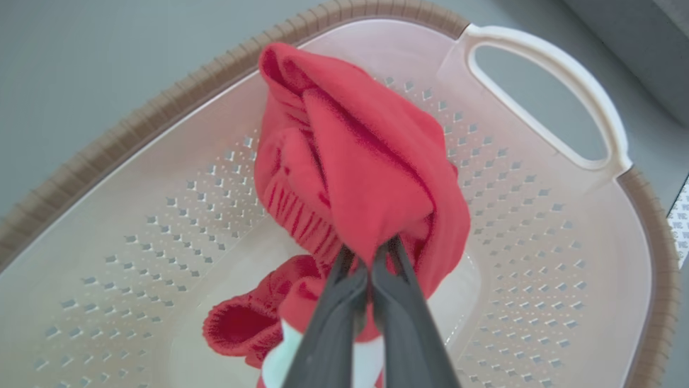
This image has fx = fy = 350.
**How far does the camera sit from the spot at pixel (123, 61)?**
Roughly 293mm

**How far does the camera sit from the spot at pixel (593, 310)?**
Roughly 152mm

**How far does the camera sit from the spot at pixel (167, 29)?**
Roughly 314mm

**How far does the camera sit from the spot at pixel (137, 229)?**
Roughly 187mm

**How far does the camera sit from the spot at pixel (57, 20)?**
Roughly 291mm

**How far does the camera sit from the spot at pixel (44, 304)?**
Roughly 161mm

